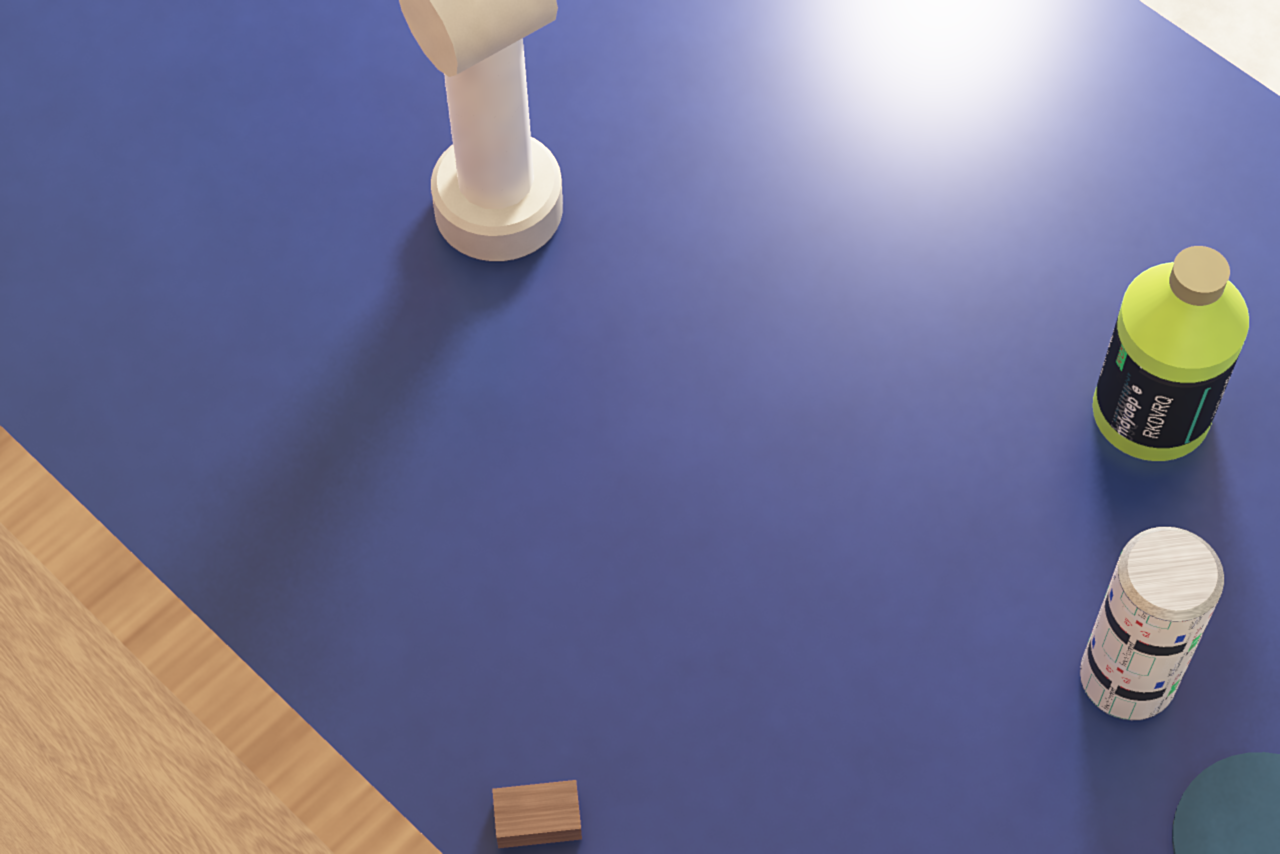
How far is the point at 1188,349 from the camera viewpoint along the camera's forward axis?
1278 millimetres

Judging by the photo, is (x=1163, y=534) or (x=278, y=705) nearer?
(x=278, y=705)

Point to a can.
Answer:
(1151, 622)

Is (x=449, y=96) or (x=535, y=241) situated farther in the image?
(x=535, y=241)

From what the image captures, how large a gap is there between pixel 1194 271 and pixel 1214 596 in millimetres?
186

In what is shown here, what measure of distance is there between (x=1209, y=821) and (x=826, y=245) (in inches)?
16.51

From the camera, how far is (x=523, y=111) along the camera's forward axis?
1.362m

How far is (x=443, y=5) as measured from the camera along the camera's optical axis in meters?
1.255

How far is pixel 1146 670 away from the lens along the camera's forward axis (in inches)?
48.43

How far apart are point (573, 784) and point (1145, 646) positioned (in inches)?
12.14

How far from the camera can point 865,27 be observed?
1535 mm

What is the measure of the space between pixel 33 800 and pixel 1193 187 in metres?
0.782

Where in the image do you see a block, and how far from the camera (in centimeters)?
(537,814), 124.9 centimeters

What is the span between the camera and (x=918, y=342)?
141.4 cm

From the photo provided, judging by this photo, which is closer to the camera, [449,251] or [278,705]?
[278,705]

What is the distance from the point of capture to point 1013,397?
1394 millimetres

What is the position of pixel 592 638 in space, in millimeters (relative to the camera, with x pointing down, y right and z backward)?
(118, -27, -1318)

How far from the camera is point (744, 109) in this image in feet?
4.929

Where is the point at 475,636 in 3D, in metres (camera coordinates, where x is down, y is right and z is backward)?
(0.117, -0.092, -1.319)
